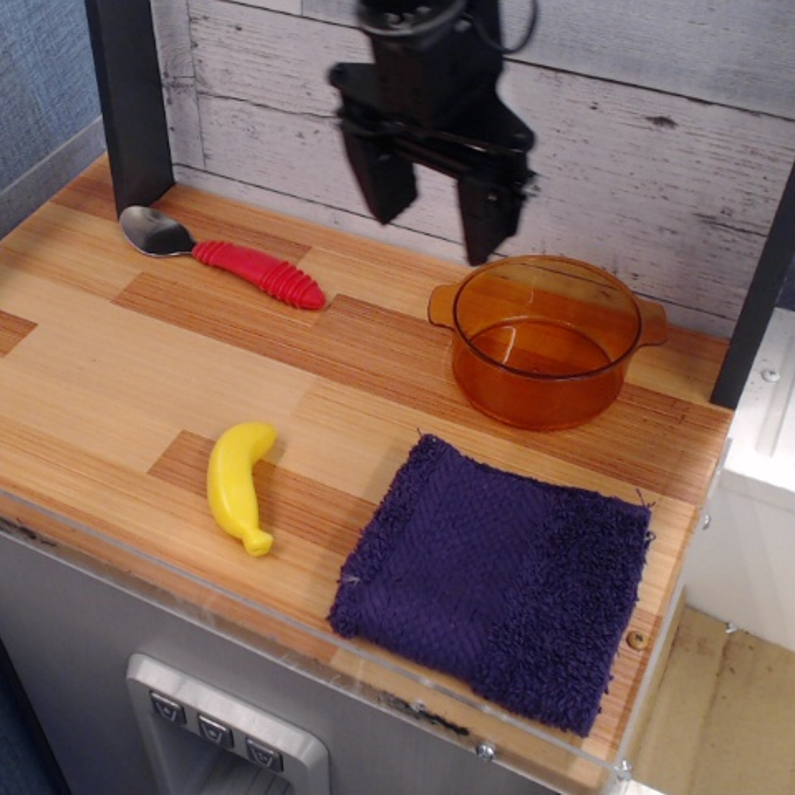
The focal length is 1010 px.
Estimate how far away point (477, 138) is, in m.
0.381
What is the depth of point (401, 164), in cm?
45.0
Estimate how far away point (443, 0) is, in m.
0.358
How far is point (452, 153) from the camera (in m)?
0.406
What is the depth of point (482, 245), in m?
0.414
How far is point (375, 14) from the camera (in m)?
0.363
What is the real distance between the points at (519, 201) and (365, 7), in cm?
9.3
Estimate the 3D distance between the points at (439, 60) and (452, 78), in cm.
1.3
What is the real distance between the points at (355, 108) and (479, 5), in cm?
7.3
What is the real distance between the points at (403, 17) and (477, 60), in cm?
4.3
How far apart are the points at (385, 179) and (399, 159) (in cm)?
1.1
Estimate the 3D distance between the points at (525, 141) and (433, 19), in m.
0.056
